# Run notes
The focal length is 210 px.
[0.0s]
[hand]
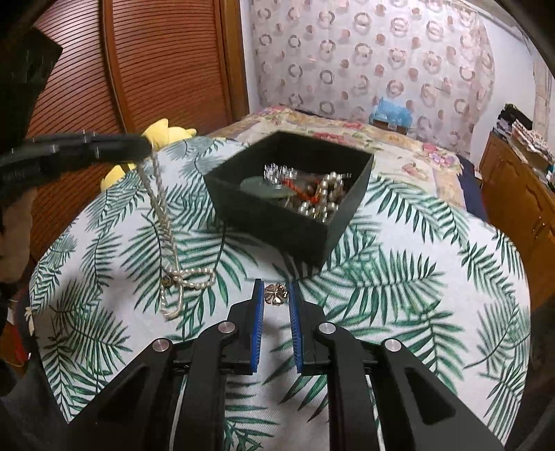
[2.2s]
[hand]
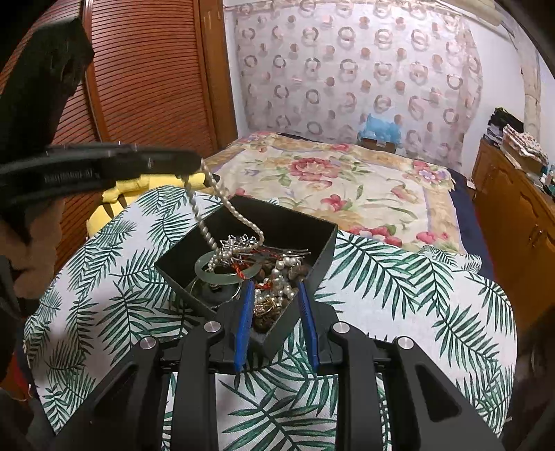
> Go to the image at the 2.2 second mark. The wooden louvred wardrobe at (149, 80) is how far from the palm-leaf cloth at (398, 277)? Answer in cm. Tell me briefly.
Roughly 120.6 centimetres.
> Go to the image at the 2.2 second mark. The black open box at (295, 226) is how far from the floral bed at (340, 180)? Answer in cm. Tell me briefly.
Around 79.4 centimetres.
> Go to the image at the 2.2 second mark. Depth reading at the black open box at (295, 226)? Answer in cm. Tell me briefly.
The camera is 21.8 centimetres from the black open box at (295, 226).
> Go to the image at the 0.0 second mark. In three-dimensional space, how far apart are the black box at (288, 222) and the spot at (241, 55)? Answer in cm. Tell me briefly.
239.9 centimetres or so.
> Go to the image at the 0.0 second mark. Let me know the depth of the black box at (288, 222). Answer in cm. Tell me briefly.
I'd say 15.9 centimetres.
